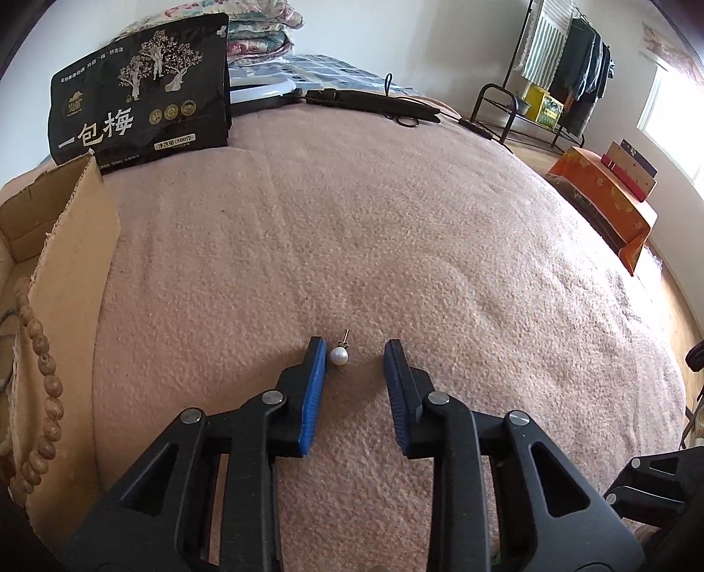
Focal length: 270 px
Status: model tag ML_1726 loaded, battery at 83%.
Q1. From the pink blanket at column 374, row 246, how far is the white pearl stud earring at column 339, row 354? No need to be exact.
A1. 78mm

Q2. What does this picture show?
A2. A gripper's open jaws on either side of a small pearl stud earring lying on a pinkish blanket in a bedroom.

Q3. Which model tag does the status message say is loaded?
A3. The loaded model tag is ML_1726.

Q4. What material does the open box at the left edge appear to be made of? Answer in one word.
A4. Cardboard

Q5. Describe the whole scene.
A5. A gripper with two blue-tipped jaws is positioned around a small pearl stud earring on a pinkish-beige blanket. An open box holding a string of beads is on the left, and a black bag with tree designs stands behind it. In the background are folded bedding, a rack with hanging clothes, an orange-covered table and a bright window.

